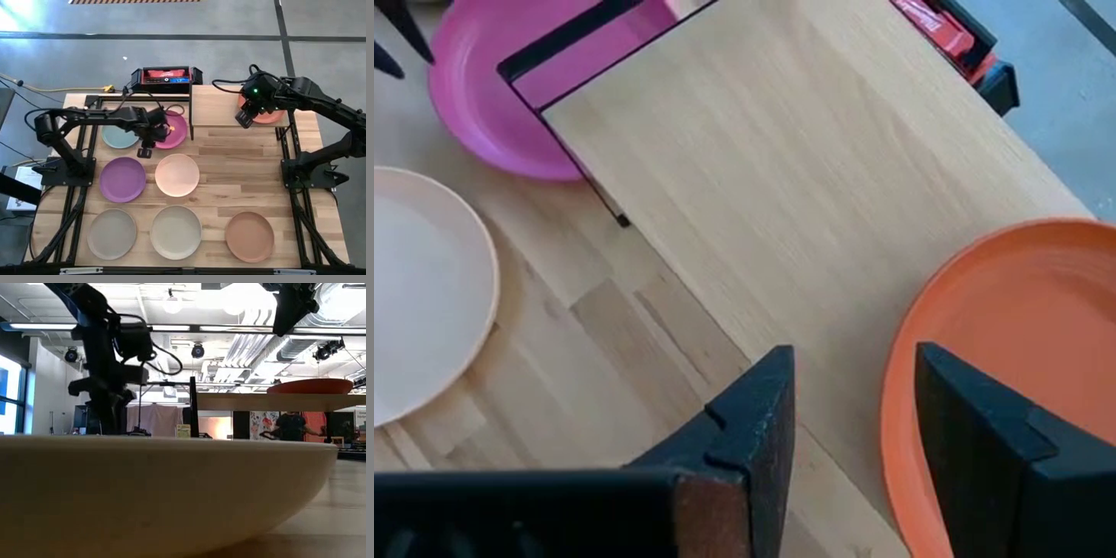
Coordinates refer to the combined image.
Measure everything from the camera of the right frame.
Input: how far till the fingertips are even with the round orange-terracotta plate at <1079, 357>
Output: That'd be 122 millimeters.
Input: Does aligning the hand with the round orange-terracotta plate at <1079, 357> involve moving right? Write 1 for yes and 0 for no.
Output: 1
